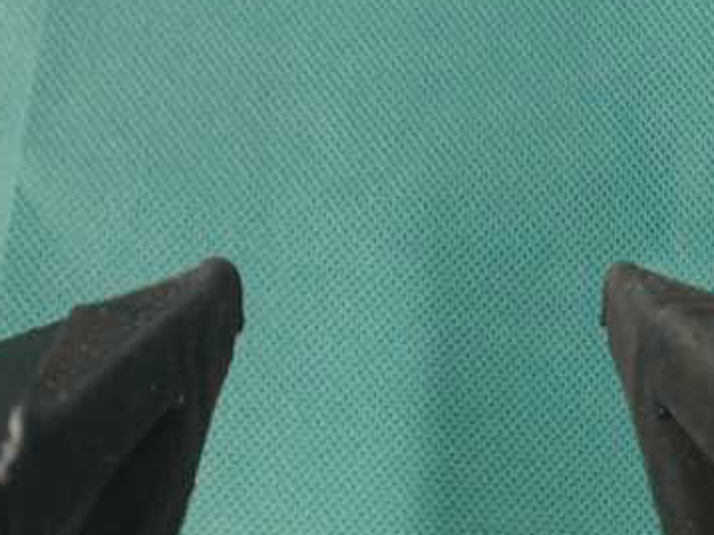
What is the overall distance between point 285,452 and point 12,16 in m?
0.085

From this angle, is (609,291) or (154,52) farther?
(154,52)

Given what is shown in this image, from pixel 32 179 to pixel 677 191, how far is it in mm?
108

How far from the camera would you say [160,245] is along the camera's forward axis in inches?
8.51

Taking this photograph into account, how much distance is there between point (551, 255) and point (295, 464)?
55 mm

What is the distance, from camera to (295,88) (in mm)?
220

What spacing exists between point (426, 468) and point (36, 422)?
12.4cm

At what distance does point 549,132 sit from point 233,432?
0.241 feet

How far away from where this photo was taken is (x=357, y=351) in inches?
8.49

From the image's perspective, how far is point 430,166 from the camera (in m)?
0.219

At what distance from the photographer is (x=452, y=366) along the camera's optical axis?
0.708ft

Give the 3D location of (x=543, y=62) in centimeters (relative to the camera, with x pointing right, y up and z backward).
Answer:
(3.2, 3.5, -22.1)

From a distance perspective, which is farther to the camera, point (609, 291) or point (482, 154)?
point (482, 154)

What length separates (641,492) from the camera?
21.5cm

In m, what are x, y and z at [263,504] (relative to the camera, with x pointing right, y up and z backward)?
(-0.015, -0.039, -0.213)

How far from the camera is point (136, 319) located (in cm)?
12.7

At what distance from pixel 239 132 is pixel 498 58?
0.046m

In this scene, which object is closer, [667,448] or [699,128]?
[667,448]

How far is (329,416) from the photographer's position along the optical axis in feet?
0.704

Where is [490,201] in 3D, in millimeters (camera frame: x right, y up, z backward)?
(23, 11, -219)

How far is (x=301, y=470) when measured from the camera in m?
0.213
